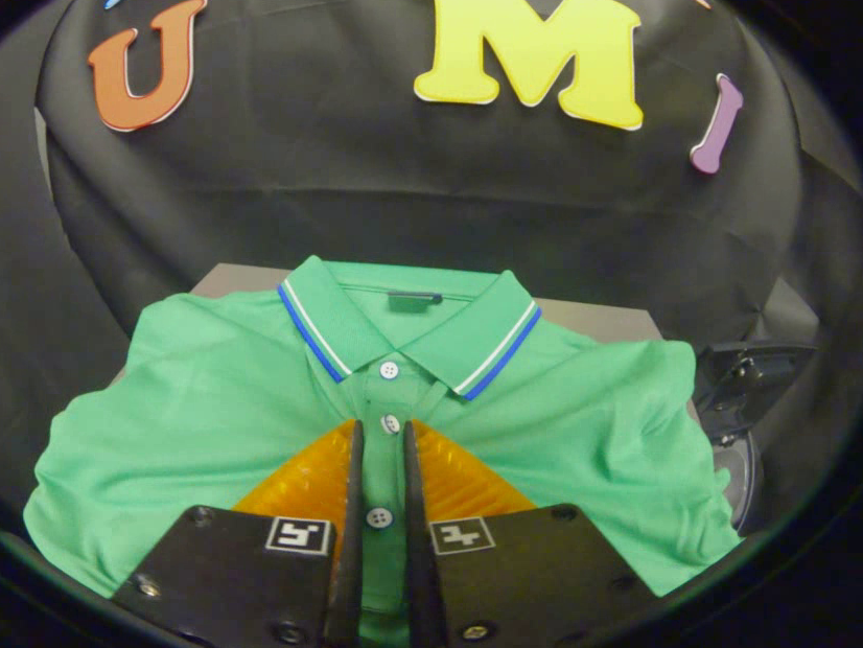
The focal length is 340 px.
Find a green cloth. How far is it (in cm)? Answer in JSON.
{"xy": [256, 368], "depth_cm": 15.7}
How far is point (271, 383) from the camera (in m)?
0.152
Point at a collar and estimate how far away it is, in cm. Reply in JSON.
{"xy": [465, 349], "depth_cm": 15.7}
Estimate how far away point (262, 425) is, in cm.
13.1
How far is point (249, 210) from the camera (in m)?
0.526
